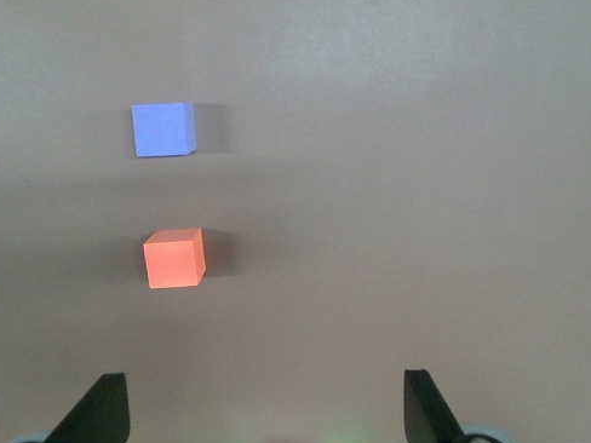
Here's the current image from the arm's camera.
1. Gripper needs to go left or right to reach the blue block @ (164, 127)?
My answer: left.
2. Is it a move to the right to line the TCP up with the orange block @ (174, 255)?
Nope.
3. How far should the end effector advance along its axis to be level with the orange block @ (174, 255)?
42.4 cm or so.
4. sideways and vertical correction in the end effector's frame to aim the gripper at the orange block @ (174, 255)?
It's 13.9 cm to the left and 4.9 cm down in the gripper's frame.
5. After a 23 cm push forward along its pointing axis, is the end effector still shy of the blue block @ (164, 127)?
Yep.
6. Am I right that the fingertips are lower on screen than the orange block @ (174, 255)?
Yep.
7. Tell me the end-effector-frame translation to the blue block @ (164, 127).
The hand-frame displacement from the fingertips to the blue block @ (164, 127) is 14.3 cm to the left, 11.0 cm up and 40.5 cm forward.
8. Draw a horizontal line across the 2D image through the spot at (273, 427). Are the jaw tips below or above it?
In the 2D image, the jaw tips are above the spot at (273, 427).
